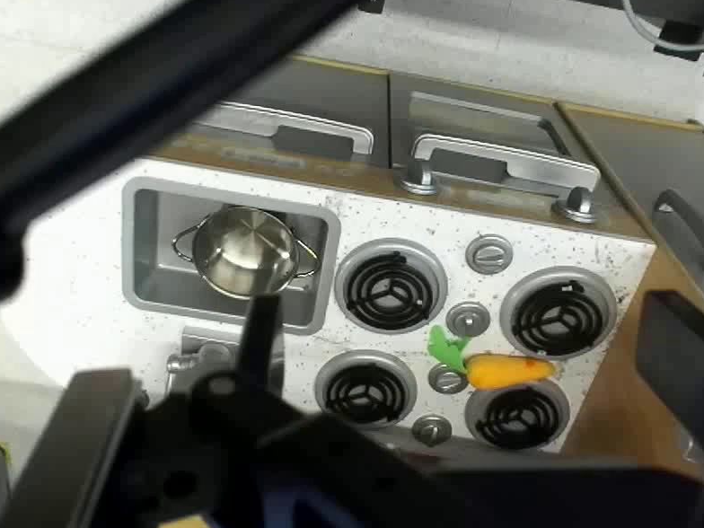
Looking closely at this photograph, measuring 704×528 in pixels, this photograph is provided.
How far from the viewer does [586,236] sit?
73.5cm

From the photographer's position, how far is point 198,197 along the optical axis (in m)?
0.752

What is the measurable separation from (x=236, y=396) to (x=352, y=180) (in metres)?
0.666

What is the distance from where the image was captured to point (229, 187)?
28.92 inches

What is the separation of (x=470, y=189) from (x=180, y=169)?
34.2 cm

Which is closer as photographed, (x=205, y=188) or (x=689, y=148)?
(x=205, y=188)

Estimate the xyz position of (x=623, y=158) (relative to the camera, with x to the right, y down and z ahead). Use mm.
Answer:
(410, -160, 991)

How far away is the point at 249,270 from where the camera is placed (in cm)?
79.1

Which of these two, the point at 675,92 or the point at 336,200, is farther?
the point at 675,92

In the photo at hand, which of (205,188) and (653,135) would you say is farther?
(653,135)

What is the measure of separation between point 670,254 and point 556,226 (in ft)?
0.410

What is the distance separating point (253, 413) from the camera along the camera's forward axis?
105mm

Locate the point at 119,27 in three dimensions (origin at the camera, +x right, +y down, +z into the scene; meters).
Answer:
(-0.419, -0.428, 1.175)

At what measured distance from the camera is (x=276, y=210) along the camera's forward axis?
74.3 centimetres

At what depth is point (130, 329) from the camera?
858mm

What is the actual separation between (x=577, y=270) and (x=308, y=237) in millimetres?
312

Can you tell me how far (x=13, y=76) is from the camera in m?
1.231

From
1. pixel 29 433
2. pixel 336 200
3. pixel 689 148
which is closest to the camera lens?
pixel 336 200

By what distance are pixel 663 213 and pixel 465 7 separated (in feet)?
1.714

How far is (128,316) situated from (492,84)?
0.750 meters

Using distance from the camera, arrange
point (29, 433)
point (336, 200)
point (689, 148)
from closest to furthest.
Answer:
point (336, 200), point (689, 148), point (29, 433)

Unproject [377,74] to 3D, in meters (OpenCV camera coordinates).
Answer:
(0.045, -0.339, 1.161)

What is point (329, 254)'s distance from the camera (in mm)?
766
